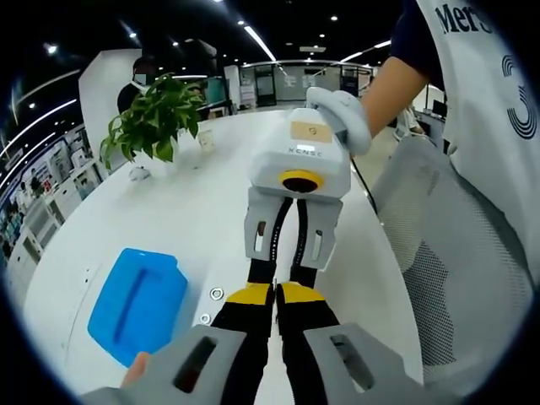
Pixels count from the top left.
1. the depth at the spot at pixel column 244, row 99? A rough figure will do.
The camera is 573 centimetres from the spot at pixel column 244, row 99.
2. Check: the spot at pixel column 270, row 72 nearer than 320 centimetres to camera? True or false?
false
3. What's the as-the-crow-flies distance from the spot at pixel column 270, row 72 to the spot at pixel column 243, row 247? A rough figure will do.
It's about 682 centimetres.
